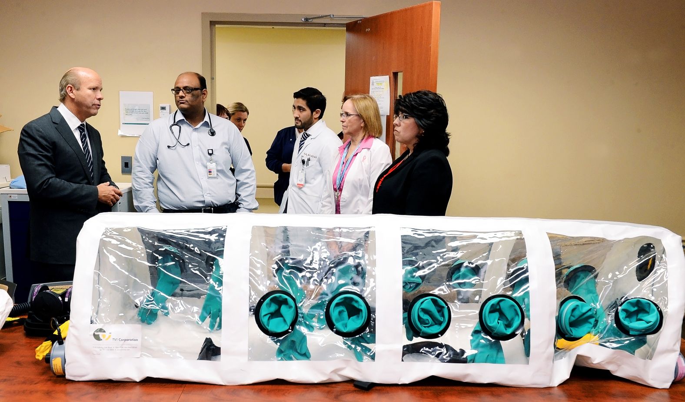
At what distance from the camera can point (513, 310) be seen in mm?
1391

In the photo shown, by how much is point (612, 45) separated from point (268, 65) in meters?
3.65

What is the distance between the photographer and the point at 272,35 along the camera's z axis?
618 centimetres

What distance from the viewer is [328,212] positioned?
292cm

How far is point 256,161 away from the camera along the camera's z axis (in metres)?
6.27

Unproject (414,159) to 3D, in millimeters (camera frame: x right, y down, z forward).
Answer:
(285, -163, 2109)

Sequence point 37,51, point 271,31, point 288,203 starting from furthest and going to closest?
point 271,31 → point 37,51 → point 288,203

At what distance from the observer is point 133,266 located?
1.43 m

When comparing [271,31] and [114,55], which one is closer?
[114,55]

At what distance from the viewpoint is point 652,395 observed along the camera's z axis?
4.48 ft

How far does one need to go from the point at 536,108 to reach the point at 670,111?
1.08 metres

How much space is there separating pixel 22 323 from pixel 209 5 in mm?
2970

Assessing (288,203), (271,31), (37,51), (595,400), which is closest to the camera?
(595,400)

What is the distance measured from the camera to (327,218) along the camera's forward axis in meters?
1.49

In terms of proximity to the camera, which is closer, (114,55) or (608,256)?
(608,256)

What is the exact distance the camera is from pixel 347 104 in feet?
9.26

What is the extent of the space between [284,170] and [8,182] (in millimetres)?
1952

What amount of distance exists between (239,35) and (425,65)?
13.2ft

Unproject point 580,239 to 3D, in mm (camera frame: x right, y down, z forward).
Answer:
(663, 106, 1481)

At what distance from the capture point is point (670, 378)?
1.40 m

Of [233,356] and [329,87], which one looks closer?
[233,356]

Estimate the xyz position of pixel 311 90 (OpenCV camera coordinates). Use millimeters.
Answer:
(-196, -696, 3365)

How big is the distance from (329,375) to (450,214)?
9.82ft
